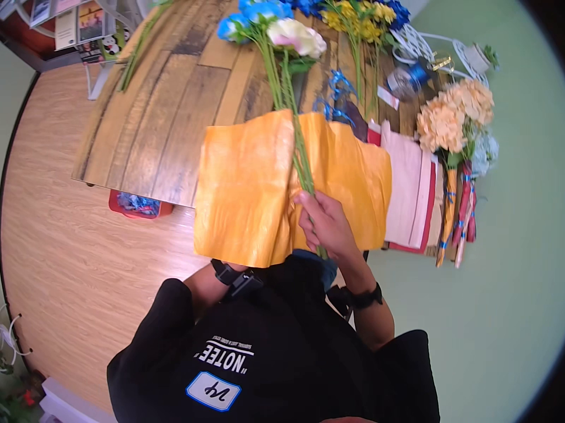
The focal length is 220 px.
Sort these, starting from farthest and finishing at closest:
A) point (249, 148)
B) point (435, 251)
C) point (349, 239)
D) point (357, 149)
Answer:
point (435, 251), point (357, 149), point (249, 148), point (349, 239)

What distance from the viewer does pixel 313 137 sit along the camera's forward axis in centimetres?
36.8

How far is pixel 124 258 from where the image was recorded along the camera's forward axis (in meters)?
0.973

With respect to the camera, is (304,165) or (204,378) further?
(304,165)

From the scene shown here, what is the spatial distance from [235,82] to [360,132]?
29.9cm

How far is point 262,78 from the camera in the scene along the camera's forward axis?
419mm

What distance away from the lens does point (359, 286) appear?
0.348 m

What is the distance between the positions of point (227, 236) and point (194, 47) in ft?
1.488

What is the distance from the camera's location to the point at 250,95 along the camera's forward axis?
41.2 cm

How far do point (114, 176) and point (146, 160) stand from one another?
82mm

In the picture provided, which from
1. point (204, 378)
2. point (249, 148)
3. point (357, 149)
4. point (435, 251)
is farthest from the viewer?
point (435, 251)

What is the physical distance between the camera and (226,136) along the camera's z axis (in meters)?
0.391

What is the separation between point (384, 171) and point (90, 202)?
1.409 meters

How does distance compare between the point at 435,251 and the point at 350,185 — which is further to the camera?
the point at 435,251

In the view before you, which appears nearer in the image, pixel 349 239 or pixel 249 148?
pixel 349 239

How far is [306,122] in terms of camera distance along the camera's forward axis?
1.209 feet

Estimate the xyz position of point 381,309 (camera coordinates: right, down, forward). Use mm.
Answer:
(188, 180, 346)

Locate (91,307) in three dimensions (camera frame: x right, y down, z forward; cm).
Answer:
(-117.5, 62.5, 87.0)

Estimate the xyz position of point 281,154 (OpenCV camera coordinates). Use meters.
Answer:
(0.000, -0.091, 0.343)

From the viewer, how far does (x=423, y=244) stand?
50.5cm

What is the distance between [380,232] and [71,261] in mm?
1618

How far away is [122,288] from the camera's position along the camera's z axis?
3.152 feet

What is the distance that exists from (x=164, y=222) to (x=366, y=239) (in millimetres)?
1011
